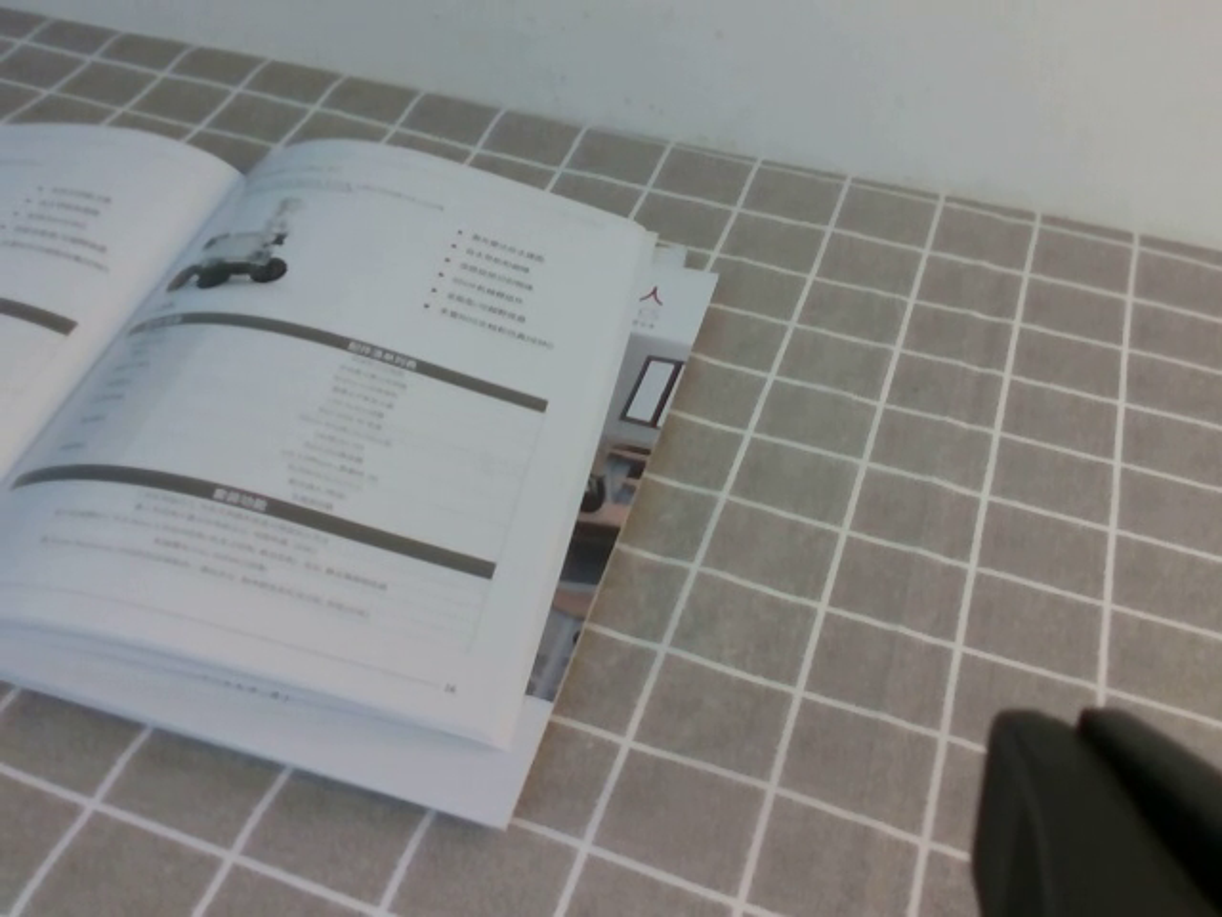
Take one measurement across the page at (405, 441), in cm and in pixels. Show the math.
Physical size ≈ 20.0 cm
Opposite edges: (107, 356), (578, 491)
Size in pixels = √((578 - 107)² + (491 - 356)²) = 490 px
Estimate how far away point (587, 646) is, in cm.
39.9
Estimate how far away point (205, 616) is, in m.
0.37
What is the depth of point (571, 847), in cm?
35.0
